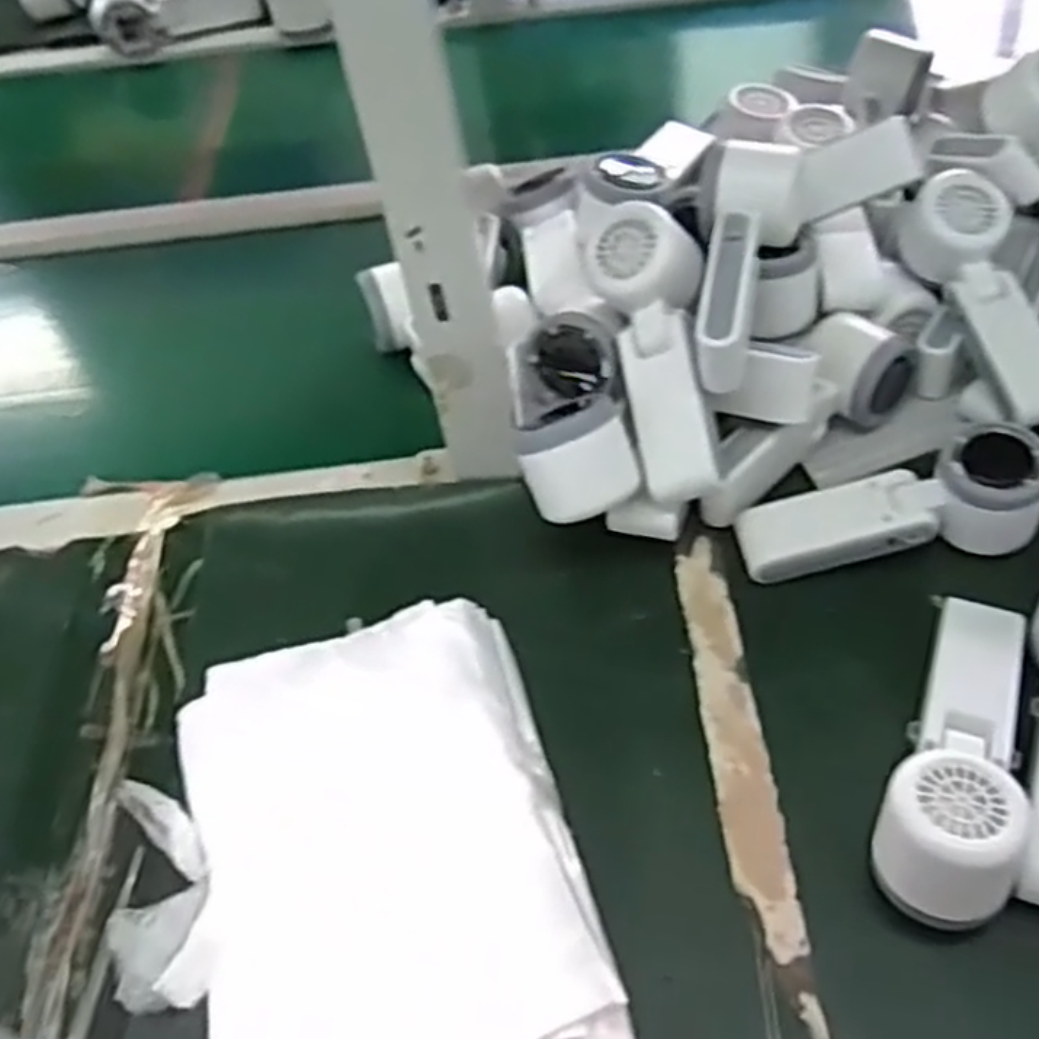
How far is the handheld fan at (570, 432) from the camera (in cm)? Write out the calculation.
Edge pixels: (549, 319), (590, 520)
Actual span ≈ 11.3 cm
Span in pixels = √((590 - 549)² + (520 - 319)²) = 205 px
Focal length ≈ 1040 px
Depth = focal length · actual span / span in pixels = 1040 · 11.3 / 205 = 57.3 cm
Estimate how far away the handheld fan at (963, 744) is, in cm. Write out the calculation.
Edge pixels: (1009, 611), (927, 926)
Actual span ≈ 15.0 cm
Span in pixels = √((1009 - 927)² + (926 - 611)²) = 325 px
Depth = focal length · actual span / span in pixels = 1040 · 15.0 / 325 = 48.0 cm
